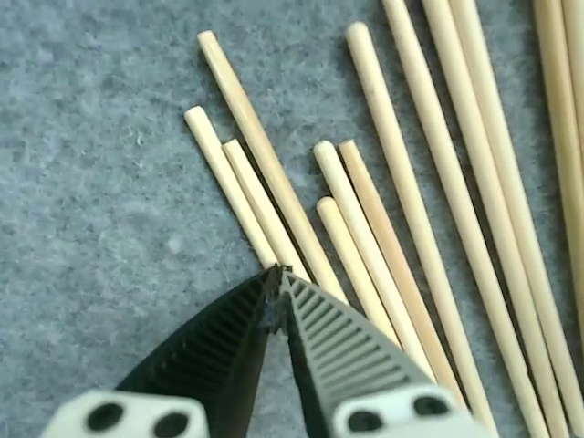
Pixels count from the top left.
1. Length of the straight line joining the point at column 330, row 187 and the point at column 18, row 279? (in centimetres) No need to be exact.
9 centimetres.
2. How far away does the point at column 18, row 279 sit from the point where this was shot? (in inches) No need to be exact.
5 inches.
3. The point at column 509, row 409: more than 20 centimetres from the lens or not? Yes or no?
No.
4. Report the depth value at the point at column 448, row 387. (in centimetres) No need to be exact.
13 centimetres.
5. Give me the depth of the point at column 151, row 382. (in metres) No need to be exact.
0.08 metres.
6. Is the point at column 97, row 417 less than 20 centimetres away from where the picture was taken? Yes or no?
Yes.
